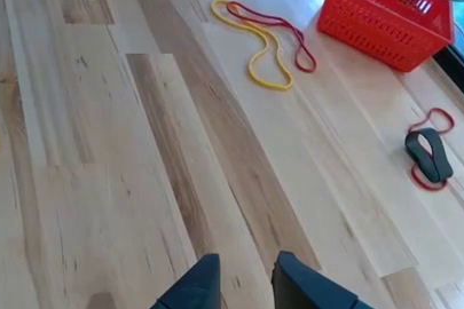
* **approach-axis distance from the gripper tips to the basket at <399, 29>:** 34.6 cm
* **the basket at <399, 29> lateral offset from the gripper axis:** right: 18.7 cm
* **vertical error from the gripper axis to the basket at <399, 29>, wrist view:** up: 9.4 cm
